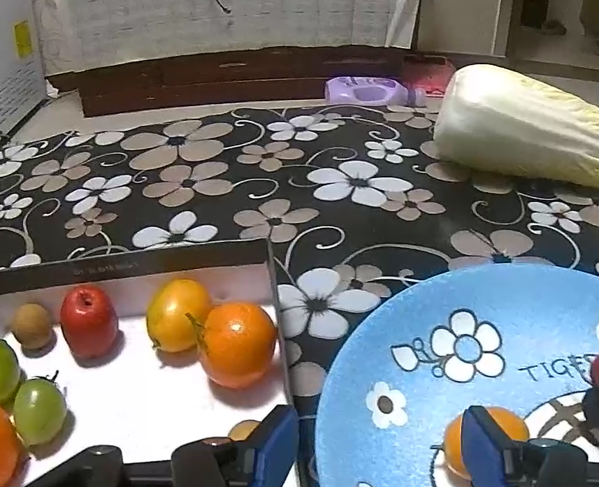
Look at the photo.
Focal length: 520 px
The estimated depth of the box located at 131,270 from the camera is 27.1 cm.
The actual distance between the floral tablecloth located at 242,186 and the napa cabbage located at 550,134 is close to 24.0 cm.
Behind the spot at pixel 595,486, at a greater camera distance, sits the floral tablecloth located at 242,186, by 32.5 cm.
